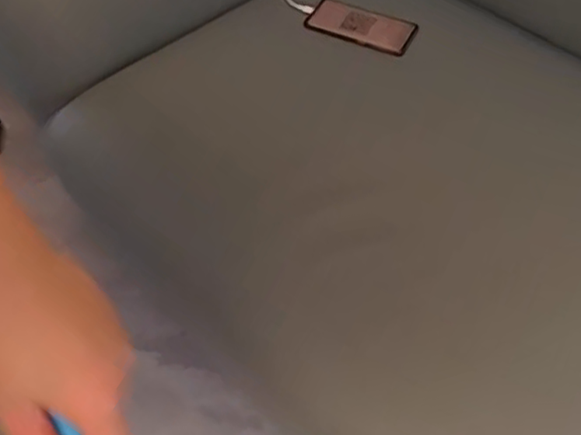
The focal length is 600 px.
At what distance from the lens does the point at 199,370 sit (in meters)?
1.021

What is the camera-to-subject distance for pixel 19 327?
29.1cm

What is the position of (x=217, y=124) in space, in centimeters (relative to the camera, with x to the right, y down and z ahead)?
(-11.2, -14.5, 93.9)

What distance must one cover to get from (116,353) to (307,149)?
23.31 inches

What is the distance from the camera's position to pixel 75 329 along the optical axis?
297 millimetres

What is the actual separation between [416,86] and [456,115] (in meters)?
0.081

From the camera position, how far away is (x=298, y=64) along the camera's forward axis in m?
0.880

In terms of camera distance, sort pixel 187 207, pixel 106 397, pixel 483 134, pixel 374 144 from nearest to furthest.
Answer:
1. pixel 106 397
2. pixel 483 134
3. pixel 374 144
4. pixel 187 207

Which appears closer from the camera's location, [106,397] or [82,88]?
[106,397]

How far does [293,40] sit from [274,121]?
12.3 cm

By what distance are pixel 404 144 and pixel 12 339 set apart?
600 mm

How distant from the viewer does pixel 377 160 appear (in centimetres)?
81.4

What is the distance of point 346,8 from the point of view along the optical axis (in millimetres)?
876

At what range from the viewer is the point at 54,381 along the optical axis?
0.970ft

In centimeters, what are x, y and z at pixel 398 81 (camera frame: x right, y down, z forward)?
(14.9, -18.8, 81.8)

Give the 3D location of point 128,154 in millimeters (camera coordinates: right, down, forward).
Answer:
(-255, -100, 966)

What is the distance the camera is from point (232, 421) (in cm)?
98.0

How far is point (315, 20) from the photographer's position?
87.0 cm

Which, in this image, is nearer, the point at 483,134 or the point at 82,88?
the point at 483,134

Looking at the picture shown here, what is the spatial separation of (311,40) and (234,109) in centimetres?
15.8

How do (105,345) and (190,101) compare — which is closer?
(105,345)

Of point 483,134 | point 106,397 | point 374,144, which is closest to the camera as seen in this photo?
point 106,397

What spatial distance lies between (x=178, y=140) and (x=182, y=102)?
5.9 centimetres
